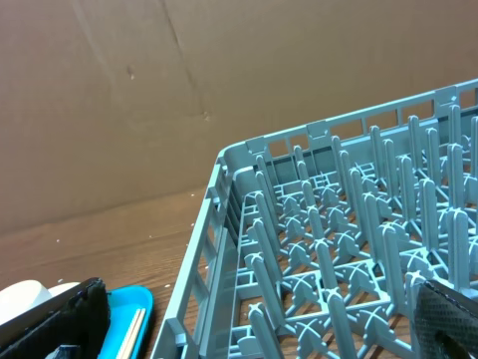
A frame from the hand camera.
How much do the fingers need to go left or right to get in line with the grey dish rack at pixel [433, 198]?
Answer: Probably 172 mm to the right.
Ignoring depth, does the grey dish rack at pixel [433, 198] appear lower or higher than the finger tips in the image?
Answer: In the image, the grey dish rack at pixel [433, 198] appears higher than the finger tips.
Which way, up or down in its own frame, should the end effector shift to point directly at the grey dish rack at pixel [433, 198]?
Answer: In gripper coordinates, pointing straight at the grey dish rack at pixel [433, 198] requires the gripper to move down.
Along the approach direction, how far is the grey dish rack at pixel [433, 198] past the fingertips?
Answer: The grey dish rack at pixel [433, 198] is 214 mm ahead.
